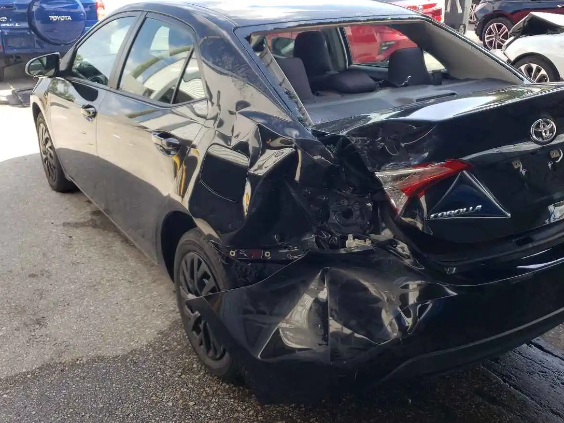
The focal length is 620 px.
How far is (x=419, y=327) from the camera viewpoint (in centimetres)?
214

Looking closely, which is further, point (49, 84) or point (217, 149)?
point (49, 84)

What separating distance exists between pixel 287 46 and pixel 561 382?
9.28 feet

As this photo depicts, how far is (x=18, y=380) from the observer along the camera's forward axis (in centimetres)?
313

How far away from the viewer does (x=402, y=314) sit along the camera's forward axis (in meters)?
2.14

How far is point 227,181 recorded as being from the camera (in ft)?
8.45

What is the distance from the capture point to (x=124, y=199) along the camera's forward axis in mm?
3720

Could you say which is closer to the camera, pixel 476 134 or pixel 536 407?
pixel 476 134

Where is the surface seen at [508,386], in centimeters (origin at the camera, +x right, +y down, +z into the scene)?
(105, 81, 285)

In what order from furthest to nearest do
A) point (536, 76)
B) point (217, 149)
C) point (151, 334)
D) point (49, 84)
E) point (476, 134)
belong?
point (536, 76)
point (49, 84)
point (151, 334)
point (217, 149)
point (476, 134)

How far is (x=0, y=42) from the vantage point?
10011mm

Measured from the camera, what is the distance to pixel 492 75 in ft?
11.1

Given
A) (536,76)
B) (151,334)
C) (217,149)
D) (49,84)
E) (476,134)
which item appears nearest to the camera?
(476,134)

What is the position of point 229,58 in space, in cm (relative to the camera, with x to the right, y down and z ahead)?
(-23, -68, 276)

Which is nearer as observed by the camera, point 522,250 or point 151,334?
point 522,250

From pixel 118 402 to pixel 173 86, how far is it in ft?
5.05

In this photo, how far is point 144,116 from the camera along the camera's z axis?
330cm

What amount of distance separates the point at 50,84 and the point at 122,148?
1.76m

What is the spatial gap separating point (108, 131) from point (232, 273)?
1.62 m

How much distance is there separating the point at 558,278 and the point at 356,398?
94cm

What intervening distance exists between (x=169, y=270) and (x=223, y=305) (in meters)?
0.94

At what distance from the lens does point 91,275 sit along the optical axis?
13.6 ft

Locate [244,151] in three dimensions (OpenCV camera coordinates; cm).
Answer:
(-15, -24, 252)
